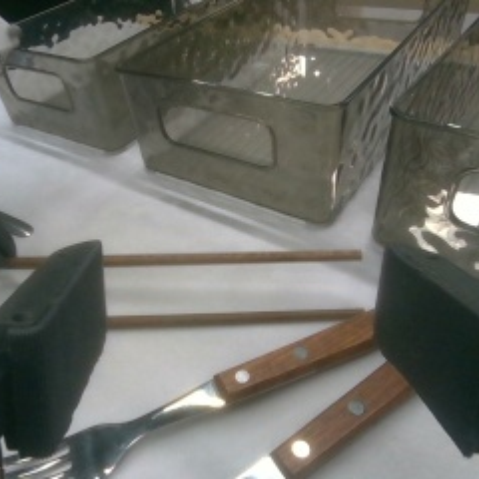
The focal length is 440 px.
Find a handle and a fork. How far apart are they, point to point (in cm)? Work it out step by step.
Handle: at (344, 342), depth ~ 18.5 cm
Fork: at (88, 456), depth ~ 17.0 cm
Offset in the image plane ~ 11.3 cm
Depth offset = 18.5 - 17.0 = 1.5 cm
Straight-line distance = sqrt(offset in the image plane**2 + depth offset**2) = sqrt(11.3**2 + 1.5**2) = 11.4 cm
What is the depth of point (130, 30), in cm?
50.5
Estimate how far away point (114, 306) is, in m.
0.231
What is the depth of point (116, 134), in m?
0.341
